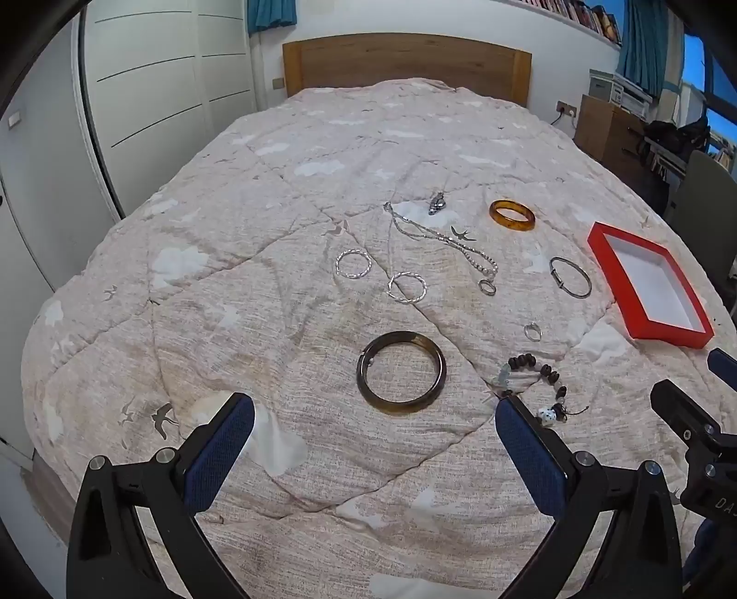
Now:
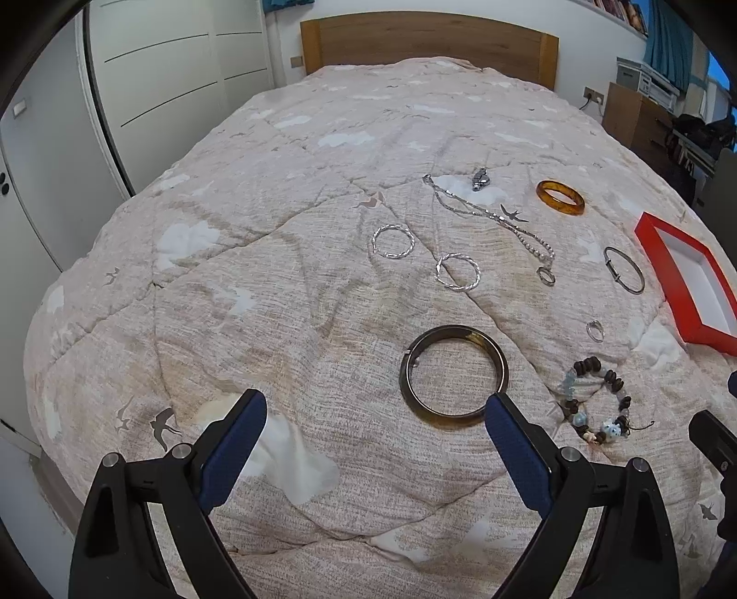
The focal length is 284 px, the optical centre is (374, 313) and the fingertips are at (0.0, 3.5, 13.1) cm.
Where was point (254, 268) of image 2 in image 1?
[238, 288]
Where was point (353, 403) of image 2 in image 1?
[317, 393]
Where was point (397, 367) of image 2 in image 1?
[354, 366]
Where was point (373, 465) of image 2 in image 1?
[334, 442]
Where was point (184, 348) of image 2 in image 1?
[181, 355]
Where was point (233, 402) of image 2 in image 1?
[220, 405]
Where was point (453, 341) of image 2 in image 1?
[401, 344]
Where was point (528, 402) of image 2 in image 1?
[464, 391]
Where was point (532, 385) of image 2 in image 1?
[468, 378]
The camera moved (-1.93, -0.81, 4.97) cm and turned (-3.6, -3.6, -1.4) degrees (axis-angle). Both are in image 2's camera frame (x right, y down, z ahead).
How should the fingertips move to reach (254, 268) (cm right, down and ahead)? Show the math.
Match in image 1: (238, 288)
Lens distortion: small
With the camera's turn undone = (238, 288) rotated by (3.6, 3.6, 1.4) degrees = (259, 268)
Shift in x = 259 - 254 = 5 px, too small to triangulate
Depth by eye ≈ 25.2 cm
Right of the camera ≈ -11.5 cm
Down from the camera ≈ -4.3 cm
Offset = (right, down, depth) - fingertips = (-11.5, -4.3, 25.2) - (0.0, 3.5, 13.1) = (-11.5, -7.8, 12.1) cm
Between the fingers? no
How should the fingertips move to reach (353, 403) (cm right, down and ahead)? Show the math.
Match in image 1: (317, 393)
Lens distortion: small
With the camera's turn undone = (317, 393) rotated by (3.6, 3.6, 1.4) degrees = (334, 372)
Shift in y = 372 - 403 = -31 px
Pixels from centre = 372 - 313 = 59 px
Depth = (focal length × move down - pixels from centre × move ahead) / shift = (284 × (-0.81) - 59 × 4.97) / (-31) = (-230.04 - 293.23) / (-31) = -523.27 / (-31) = 16.9 cm
Right of the camera ≈ -1.3 cm
Down from the camera ≈ 5.5 cm
Offset = (right, down, depth) - fingertips = (-1.3, 5.5, 16.9) - (0.0, 3.5, 13.1) = (-1.3, 2.0, 3.8) cm
Between the fingers? no
